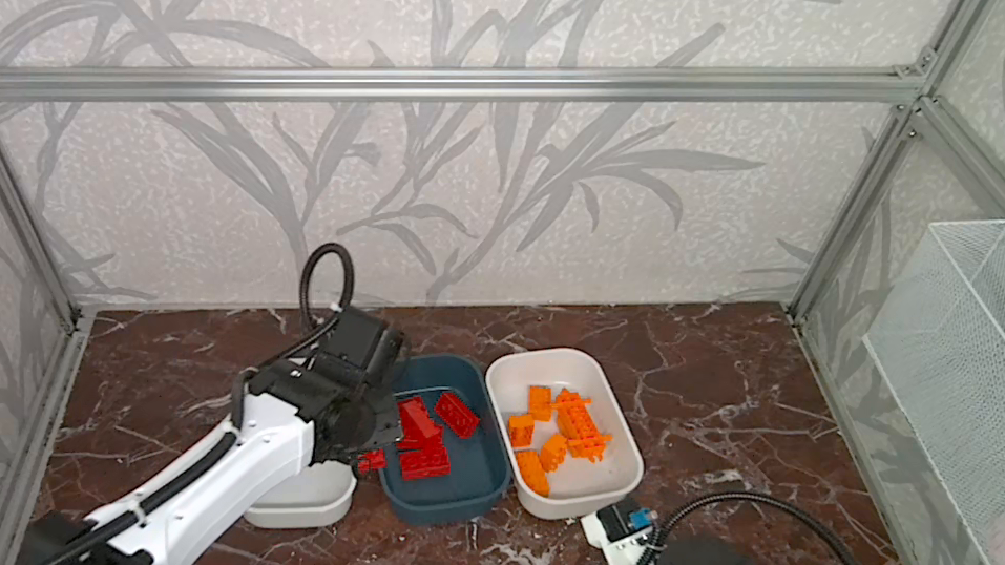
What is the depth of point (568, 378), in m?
1.10
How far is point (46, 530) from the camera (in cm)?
48.1
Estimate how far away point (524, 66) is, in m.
0.97
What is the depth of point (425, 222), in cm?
115.0
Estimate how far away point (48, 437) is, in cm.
110.3
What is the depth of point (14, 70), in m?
0.95
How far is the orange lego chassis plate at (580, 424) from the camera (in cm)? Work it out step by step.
Physical size ≈ 11.2 cm
Opposite edges: (560, 388), (599, 460)
Apparent size = √((599 − 560)² + (460 − 388)²) = 82 px
Focal length ≈ 770 px
Distance = focal length × physical size ÷ apparent size = 770 × 11.2 ÷ 82 = 105.2 cm
